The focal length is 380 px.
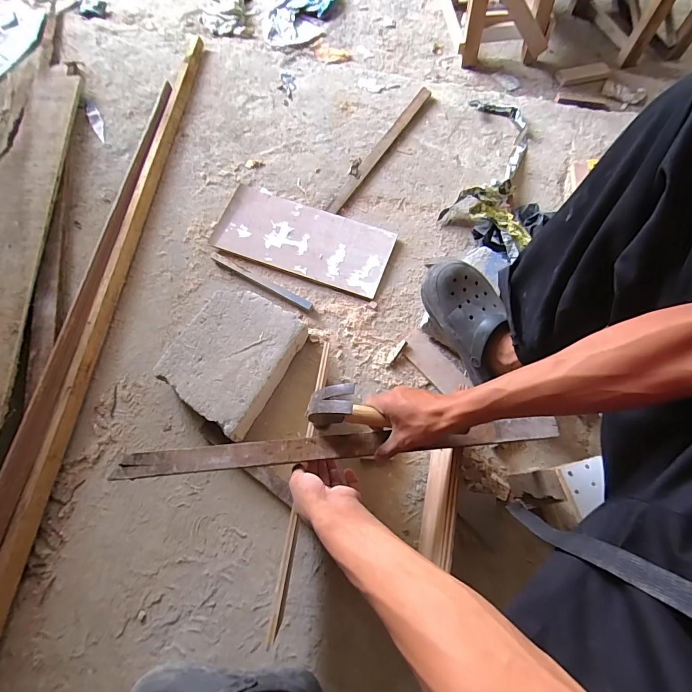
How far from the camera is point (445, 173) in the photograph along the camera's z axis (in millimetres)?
941

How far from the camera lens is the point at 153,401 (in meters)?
0.75

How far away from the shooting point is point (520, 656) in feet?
0.85

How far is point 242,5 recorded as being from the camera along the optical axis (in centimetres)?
124.7

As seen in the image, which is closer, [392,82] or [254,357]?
[254,357]

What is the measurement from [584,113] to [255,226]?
0.95 meters

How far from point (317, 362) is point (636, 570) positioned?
1.850 feet

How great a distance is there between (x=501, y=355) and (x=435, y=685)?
457 millimetres

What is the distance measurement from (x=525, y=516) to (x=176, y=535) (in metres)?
0.57

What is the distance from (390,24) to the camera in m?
1.23

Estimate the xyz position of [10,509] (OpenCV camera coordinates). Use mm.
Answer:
(-574, 280, 647)

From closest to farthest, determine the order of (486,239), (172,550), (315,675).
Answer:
1. (315,675)
2. (172,550)
3. (486,239)

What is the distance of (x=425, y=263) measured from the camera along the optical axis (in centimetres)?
83.1

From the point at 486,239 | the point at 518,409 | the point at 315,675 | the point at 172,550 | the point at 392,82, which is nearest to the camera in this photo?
the point at 518,409

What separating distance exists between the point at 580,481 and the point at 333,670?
46.8 centimetres

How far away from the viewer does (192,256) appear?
87.0cm

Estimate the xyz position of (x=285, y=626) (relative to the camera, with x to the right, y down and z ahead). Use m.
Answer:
(-0.097, 0.452, 0.605)

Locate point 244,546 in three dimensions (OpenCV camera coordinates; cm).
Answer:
(-17.5, 34.5, 64.7)

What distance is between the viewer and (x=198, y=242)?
879mm

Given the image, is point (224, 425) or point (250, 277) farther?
point (250, 277)

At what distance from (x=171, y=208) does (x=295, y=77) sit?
54.4 cm

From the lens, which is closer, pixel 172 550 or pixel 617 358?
pixel 617 358

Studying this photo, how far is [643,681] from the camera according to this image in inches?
10.86
